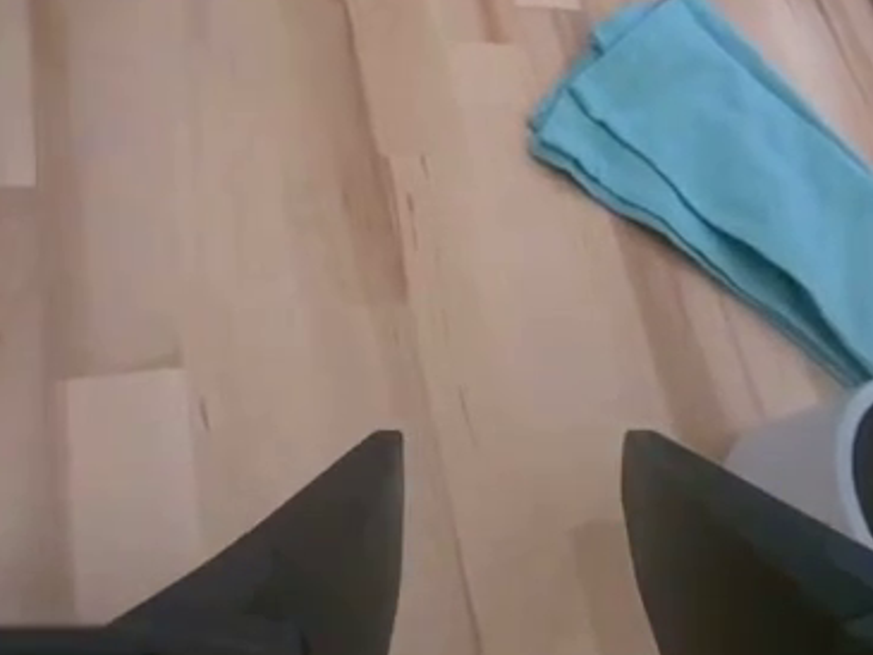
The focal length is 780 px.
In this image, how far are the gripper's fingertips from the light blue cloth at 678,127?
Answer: approximately 335 mm
